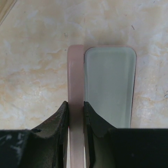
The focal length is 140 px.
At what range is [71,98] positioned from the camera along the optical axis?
12.8 centimetres

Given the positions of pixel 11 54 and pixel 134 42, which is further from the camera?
pixel 11 54

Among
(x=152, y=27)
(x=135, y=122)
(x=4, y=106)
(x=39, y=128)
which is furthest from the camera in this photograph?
(x=4, y=106)

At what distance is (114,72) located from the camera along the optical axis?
0.720 feet

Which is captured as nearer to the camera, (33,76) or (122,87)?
(122,87)

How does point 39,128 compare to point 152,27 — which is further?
point 152,27

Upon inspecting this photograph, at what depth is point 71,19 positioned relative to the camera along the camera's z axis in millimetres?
221

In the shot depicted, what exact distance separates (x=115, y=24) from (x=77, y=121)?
161 mm

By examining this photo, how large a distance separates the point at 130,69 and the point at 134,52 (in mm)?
26

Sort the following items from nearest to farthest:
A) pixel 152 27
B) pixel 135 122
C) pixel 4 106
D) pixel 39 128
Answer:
1. pixel 39 128
2. pixel 152 27
3. pixel 135 122
4. pixel 4 106

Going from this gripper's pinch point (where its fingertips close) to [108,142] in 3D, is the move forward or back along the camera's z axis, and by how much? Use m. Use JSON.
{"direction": "back", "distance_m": 0.109}

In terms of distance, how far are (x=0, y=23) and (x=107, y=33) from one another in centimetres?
18.9

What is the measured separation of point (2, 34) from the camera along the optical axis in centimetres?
24.4

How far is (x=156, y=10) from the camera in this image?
0.660 ft

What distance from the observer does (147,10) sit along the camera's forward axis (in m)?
0.20

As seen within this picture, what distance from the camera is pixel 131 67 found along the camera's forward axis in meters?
0.21

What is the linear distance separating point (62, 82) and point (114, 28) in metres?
0.12

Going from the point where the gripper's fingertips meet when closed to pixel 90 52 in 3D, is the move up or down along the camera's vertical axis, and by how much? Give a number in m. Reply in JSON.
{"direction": "up", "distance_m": 0.071}

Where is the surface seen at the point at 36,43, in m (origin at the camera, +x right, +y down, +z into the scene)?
(-0.083, -0.070, 0.237)

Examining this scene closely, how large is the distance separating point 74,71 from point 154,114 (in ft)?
0.56

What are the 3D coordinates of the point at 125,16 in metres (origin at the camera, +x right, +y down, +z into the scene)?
(0.063, -0.103, 0.209)

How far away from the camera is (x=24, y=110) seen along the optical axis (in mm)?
260

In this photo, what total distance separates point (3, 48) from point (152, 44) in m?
0.26

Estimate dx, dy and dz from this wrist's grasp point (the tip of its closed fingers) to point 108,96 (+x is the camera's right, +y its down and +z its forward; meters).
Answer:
(0.047, -0.001, 0.079)

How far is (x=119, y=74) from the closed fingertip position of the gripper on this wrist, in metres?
0.10

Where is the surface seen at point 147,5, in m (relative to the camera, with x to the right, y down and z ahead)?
(0.093, -0.115, 0.202)

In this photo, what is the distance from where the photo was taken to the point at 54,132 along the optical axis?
6.8cm
